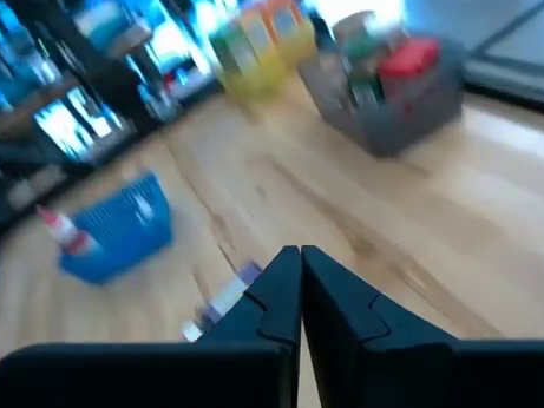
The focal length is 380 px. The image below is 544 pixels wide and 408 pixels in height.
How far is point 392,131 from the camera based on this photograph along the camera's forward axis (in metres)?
0.420

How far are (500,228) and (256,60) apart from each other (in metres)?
0.493

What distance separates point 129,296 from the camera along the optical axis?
1.570ft

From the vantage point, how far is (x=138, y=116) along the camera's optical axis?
765 mm

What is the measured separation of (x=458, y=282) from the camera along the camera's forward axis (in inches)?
12.44

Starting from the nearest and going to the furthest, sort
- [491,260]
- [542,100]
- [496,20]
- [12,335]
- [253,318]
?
[253,318] < [491,260] < [542,100] < [12,335] < [496,20]

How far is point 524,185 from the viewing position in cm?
35.2

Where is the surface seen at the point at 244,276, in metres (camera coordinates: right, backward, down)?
(-0.027, -0.374, 0.071)

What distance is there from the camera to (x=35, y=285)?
0.588 m

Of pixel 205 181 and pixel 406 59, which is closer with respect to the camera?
pixel 406 59

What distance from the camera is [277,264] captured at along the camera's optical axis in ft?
0.297

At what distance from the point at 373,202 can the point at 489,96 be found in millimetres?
198

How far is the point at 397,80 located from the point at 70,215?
0.609 meters

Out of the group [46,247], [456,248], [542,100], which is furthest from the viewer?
[46,247]

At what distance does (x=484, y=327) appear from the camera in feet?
0.932

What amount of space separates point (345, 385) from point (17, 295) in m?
0.678

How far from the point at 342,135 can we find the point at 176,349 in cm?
51.0

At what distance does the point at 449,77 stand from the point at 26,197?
823mm

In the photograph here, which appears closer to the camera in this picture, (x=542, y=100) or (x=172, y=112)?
(x=542, y=100)

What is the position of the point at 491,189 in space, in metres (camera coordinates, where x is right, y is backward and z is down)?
(0.211, -0.364, -0.014)

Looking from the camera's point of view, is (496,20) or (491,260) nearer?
(491,260)

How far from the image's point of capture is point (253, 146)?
598 mm

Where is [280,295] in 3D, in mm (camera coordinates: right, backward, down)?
(2, -74, 18)
